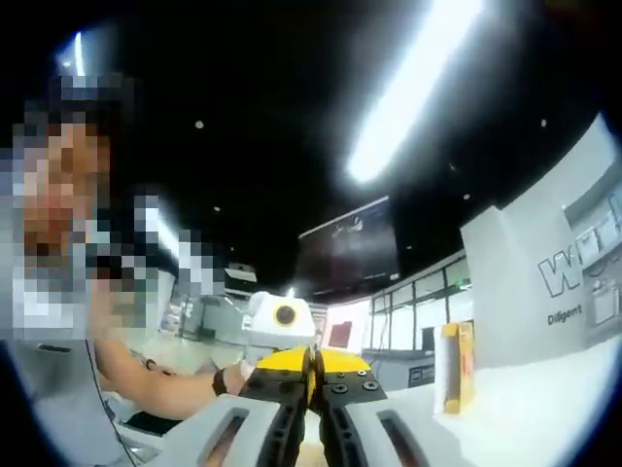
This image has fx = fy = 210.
Operator: What's the range from the camera to point 406,254 (m)? Digits only.
Robot: 3.62
Operator: Looking at this photo, what's the depth of point 445,119 (m)? Digits only.
Robot: 1.42
Operator: Report the depth difference of point 425,337 with respect to point 481,207. Give it in m. Digits only.
Robot: 1.18
Operator: Looking at this photo, would you say point 425,338 is nearer to the camera than point 302,153? Write 1 for yes and 0 for no.
Robot: 0
Operator: What's the depth to point 163,308 (m)? Digits only.
Robot: 4.23
